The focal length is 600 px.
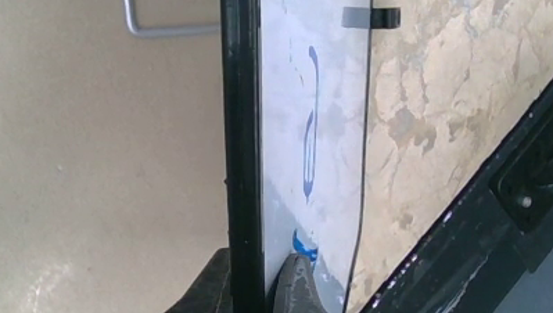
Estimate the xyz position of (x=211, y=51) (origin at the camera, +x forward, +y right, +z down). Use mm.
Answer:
(354, -38, -62)

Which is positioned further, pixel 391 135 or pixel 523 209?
pixel 523 209

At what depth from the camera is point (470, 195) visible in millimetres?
480

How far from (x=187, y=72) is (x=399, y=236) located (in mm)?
213

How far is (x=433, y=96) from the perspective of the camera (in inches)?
17.49

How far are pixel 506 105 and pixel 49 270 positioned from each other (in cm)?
36.5

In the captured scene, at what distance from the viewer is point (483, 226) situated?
0.491 m

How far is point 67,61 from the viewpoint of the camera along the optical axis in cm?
31.8

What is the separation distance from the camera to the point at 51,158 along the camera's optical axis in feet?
1.063

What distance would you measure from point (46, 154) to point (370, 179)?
222 millimetres

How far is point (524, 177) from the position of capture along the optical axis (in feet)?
1.642

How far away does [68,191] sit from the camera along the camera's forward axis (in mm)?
332

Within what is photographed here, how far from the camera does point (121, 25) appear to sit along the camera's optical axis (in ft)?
1.072

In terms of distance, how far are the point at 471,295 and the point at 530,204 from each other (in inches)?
3.72

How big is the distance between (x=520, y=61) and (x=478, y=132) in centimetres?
6.9

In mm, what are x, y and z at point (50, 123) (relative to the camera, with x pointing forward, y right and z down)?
(320, -120, -17)

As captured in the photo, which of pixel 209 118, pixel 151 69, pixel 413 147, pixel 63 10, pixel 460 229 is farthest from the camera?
pixel 460 229

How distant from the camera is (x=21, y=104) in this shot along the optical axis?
0.312 m

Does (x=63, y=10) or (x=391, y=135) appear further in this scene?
(x=391, y=135)

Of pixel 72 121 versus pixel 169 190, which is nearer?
pixel 72 121

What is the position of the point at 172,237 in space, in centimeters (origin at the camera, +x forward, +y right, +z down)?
(36.8, -6.4, 5.0)

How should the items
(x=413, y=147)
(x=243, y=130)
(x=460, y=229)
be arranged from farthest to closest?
(x=460, y=229) → (x=413, y=147) → (x=243, y=130)

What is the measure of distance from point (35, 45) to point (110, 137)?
2.46 inches
